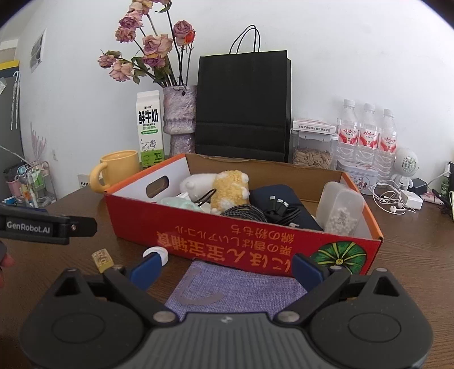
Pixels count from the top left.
Query: If I flick the white cap near column 368, row 106 sideways toward whichever left-or-right border of the image is closest, does it go left or right?
Result: Right
Query: To slide the plush toy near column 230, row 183 away from the white cap near column 368, row 106, which way should I push it, left or right, from the camera's view?
Result: Left
